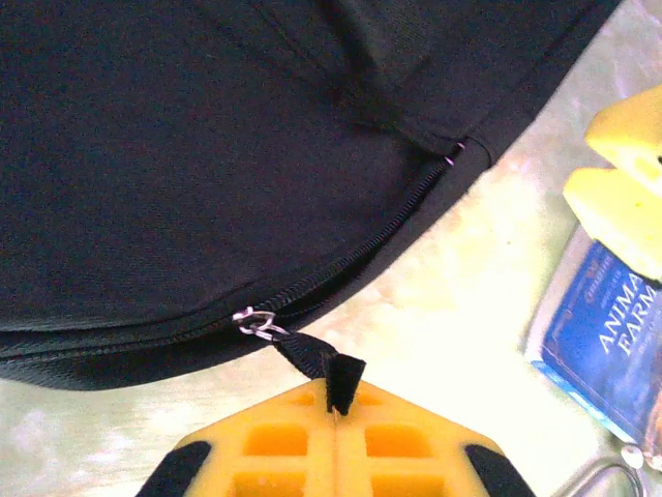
**Question:** Tell me which of the spot at pixel (24, 20) and the spot at pixel (532, 418) sits nearer to the lens.
**Answer:** The spot at pixel (24, 20)

**Question:** Tell me the distance from the camera to the spot at pixel (543, 465). A rough figure will do. Spell it out.
**Answer:** Twenty-six centimetres

**Question:** the depth at the spot at pixel (22, 436)? A rough figure will do. Spell it out.
**Answer:** Fifteen centimetres

**Question:** Estimate the camera's range to the spot at pixel (214, 227). A rough figure will do. Spell it out.
**Answer:** Seventeen centimetres

**Question:** Along the viewing direction, how far away is the spot at pixel (196, 389)? A rough figure will do. Spell it out.
**Answer:** Eighteen centimetres

**Question:** I'm wondering how far the spot at pixel (289, 246) is from the spot at pixel (22, 436). A rough figure will do. Spell it out.
**Answer:** Twelve centimetres

